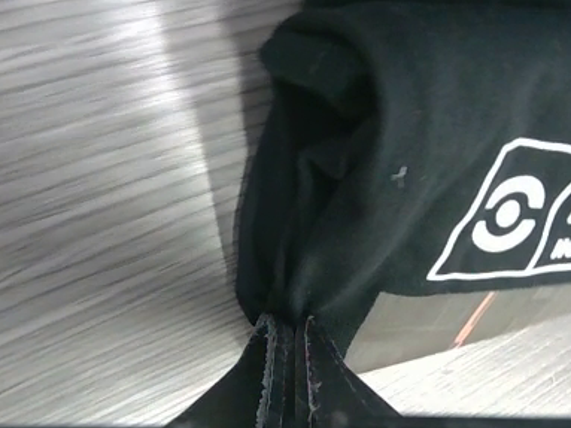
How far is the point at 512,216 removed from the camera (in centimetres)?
14.1

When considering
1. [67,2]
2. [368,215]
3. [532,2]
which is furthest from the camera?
[532,2]

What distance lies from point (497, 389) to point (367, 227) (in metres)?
0.146

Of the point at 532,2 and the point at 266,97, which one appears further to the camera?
the point at 532,2

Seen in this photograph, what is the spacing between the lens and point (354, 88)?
0.118m

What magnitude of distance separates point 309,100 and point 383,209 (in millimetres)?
28

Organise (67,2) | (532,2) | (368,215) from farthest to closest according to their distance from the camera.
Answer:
(532,2), (368,215), (67,2)

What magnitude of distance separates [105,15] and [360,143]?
0.173 ft

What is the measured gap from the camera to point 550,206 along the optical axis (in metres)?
0.144

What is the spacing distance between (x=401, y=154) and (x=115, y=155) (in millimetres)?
56

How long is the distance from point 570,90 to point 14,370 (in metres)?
0.136

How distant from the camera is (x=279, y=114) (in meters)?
0.128

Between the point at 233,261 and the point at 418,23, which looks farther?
the point at 233,261

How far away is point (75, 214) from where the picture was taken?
11.6 centimetres

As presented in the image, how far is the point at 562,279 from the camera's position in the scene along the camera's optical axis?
0.164 m

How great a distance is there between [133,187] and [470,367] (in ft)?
0.497

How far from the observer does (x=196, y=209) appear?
0.129 meters

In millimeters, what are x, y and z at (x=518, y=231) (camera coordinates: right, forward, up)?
(59, 145, -5)

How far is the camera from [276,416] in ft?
0.262

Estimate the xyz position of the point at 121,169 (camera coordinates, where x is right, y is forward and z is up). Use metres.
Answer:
(-0.032, 0.117, 0.009)

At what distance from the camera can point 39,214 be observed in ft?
0.367

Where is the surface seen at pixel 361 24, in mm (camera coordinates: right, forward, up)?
(15, 115, 36)
